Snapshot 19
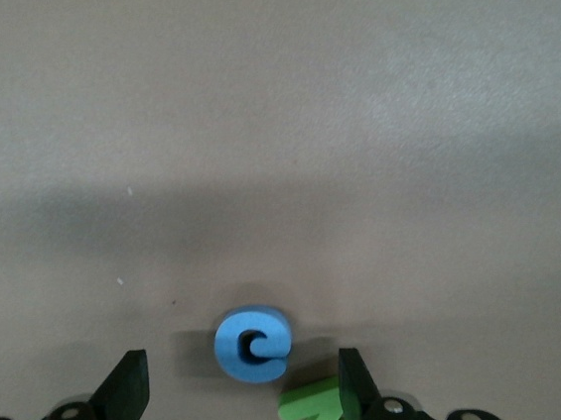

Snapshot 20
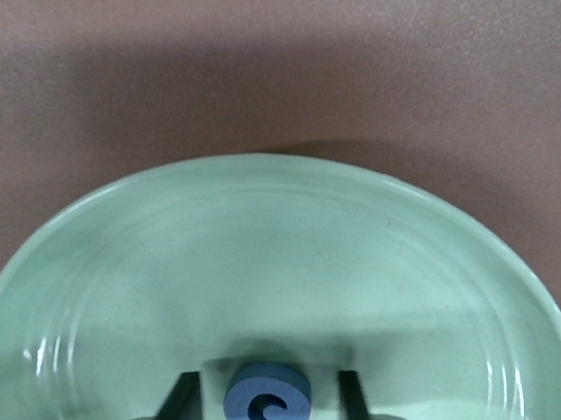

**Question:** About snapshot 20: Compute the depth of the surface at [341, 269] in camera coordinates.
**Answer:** 13.7 cm.

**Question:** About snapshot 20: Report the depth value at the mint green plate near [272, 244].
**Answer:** Somewhere near 13.6 cm.

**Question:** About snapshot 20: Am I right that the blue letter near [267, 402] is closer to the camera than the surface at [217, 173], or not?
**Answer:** No

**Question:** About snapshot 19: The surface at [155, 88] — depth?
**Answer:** I'd say 15.2 cm.

